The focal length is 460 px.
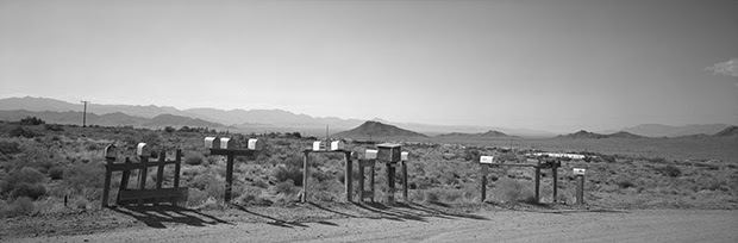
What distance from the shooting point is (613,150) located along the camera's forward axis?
65375 millimetres

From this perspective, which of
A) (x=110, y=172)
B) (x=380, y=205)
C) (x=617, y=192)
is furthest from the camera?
(x=617, y=192)

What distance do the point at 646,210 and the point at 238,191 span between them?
1068 centimetres

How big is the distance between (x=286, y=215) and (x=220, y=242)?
242 cm

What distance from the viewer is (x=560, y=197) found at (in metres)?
13.7

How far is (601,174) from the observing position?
2567 centimetres

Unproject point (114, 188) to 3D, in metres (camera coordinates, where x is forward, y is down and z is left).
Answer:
(12.56, 1.83, 6.92)

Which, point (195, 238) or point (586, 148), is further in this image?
point (586, 148)

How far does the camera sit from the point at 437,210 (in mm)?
10570

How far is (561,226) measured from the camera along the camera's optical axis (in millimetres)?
9094

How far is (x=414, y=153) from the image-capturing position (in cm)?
3900

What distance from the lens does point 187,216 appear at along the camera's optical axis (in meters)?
8.47

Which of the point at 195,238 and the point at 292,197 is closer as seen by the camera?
the point at 195,238

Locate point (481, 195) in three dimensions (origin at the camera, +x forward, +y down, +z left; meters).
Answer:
(12.91, 2.08, -3.15)

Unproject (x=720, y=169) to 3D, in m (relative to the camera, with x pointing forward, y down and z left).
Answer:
(33.69, 3.52, -25.69)

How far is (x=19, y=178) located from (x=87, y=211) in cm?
641

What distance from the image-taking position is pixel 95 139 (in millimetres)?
33156

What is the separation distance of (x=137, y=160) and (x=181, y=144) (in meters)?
14.5

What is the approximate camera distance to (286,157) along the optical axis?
2511cm

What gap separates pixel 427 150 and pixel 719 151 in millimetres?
47137

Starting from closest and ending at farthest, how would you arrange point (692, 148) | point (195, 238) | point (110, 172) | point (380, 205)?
point (195, 238)
point (110, 172)
point (380, 205)
point (692, 148)

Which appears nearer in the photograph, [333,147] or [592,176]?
[333,147]

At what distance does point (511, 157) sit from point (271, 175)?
2657 centimetres
